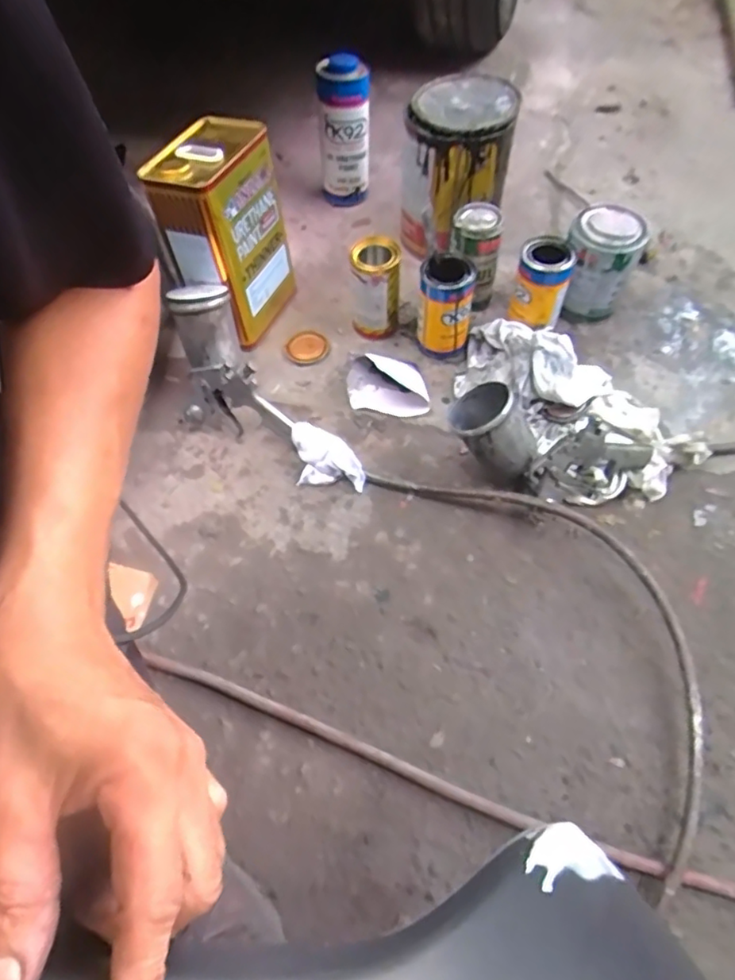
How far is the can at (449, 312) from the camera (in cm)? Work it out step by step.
Endpoints: (449, 254), (442, 359)
Physical span ≈ 15.0 cm
Span in the image = √((449 − 442)² + (359 − 254)²) = 105 px
Focal length ≈ 580 px
Depth = focal length × physical span ÷ span in the image = 580 × 15.0 ÷ 105 = 82.9 cm
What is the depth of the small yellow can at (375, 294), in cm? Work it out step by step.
Endpoints: (375, 234), (375, 340)
Physical span ≈ 15.3 cm
Span in the image = 340 − 234 = 106 px
Depth = focal length × physical span ÷ span in the image = 580 × 15.3 ÷ 106 = 83.7 cm
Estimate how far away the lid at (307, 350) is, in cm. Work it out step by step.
Endpoints: (284, 348), (330, 348)
Physical span ≈ 6.9 cm
Span in the image = 330 − 284 = 46 px
Depth = focal length × physical span ÷ span in the image = 580 × 6.9 ÷ 46 = 87.0 cm
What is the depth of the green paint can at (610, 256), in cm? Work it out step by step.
Endpoints: (603, 204), (603, 319)
Physical span ≈ 16.9 cm
Span in the image = 319 − 204 = 115 px
Depth = focal length × physical span ÷ span in the image = 580 × 16.9 ÷ 115 = 85.2 cm
